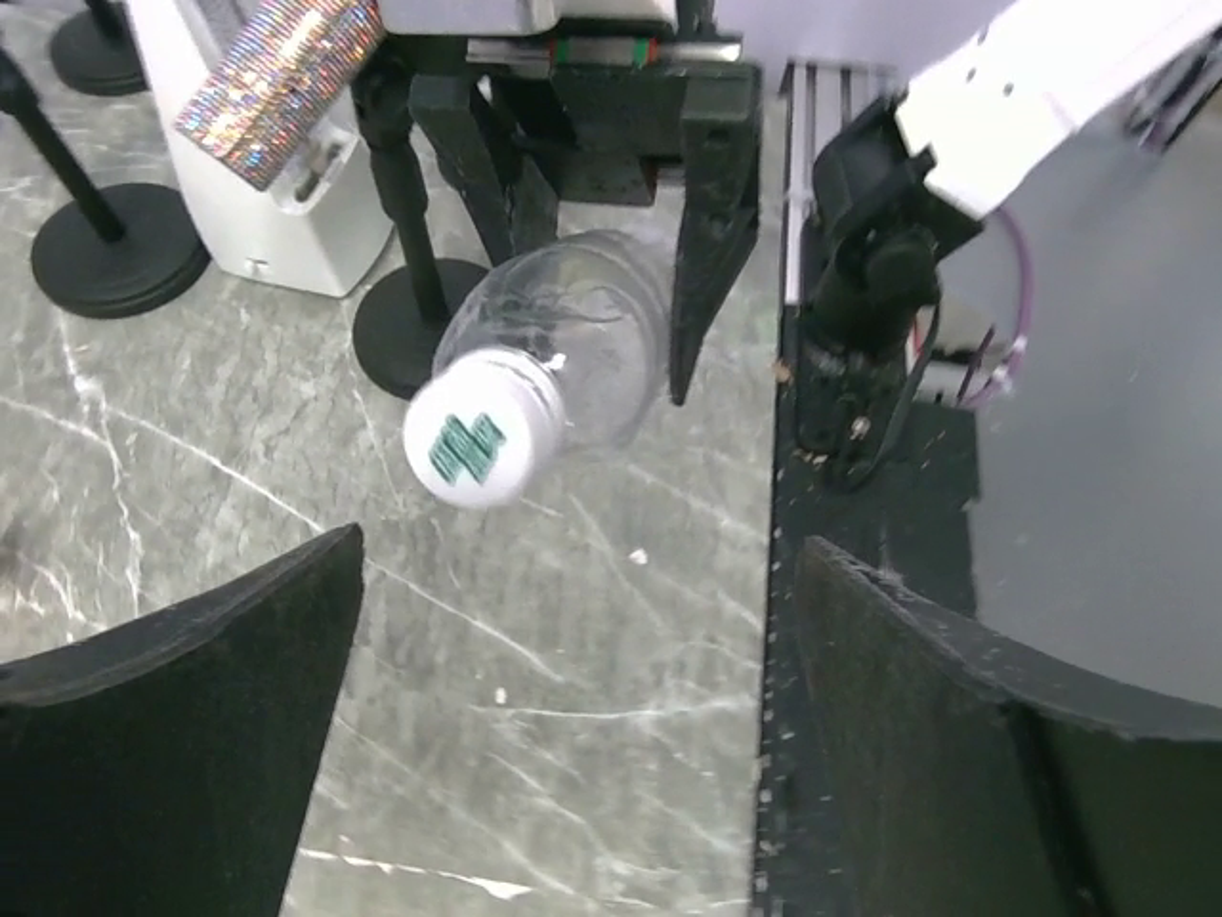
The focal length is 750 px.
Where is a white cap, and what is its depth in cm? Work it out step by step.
Location: (485, 425)
Edge pixels: (426, 487), (545, 368)
Apparent size = √((545 - 426)² + (487 - 368)²) = 168 px
Real size ≈ 3.7 cm
Distance from the camera = focal length · real size / apparent size = 750 · 3.7 / 168 = 16.5 cm
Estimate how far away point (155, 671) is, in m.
0.082
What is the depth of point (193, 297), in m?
0.500
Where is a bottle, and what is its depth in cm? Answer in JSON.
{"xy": [548, 363], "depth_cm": 18.3}
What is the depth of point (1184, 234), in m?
0.561
